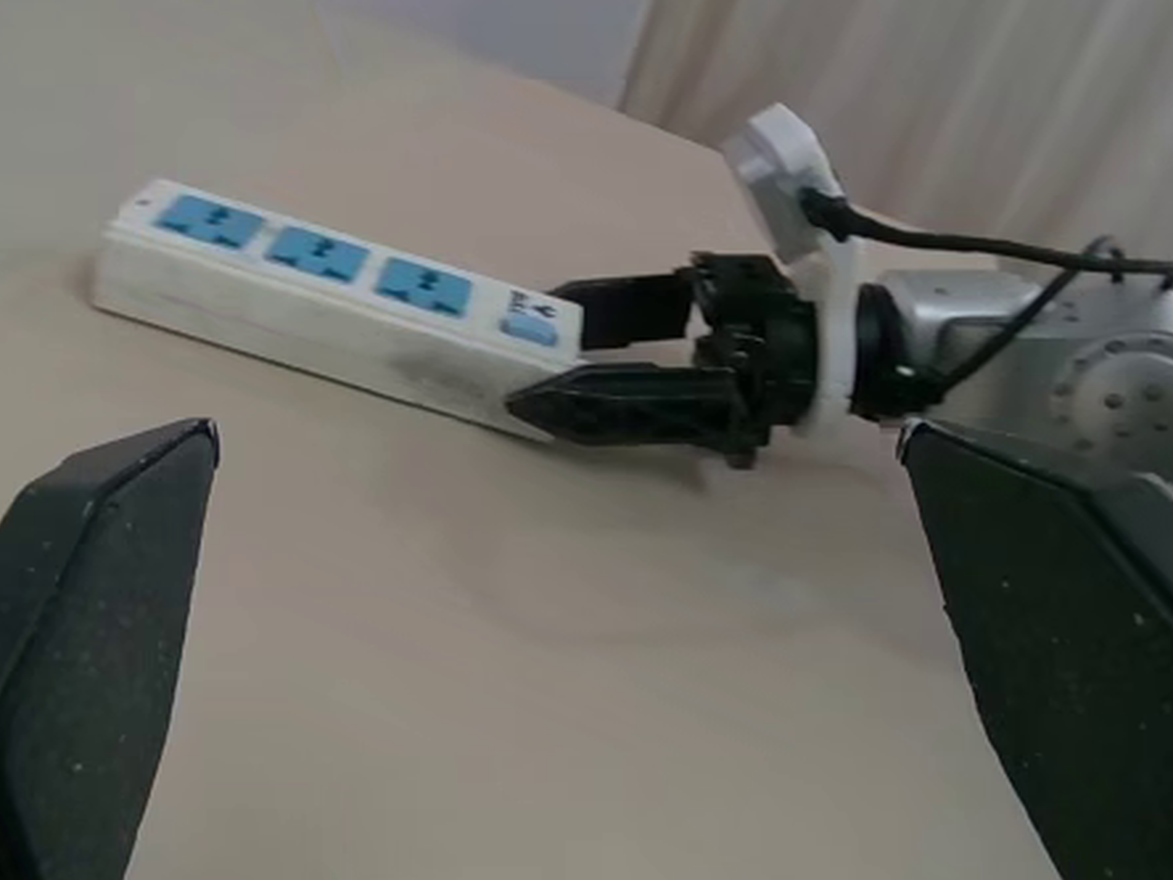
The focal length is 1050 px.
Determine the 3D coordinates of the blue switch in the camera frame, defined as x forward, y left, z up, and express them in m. 0.380, 0.009, 0.033
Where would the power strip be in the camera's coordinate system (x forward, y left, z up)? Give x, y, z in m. 0.364, 0.071, 0.034
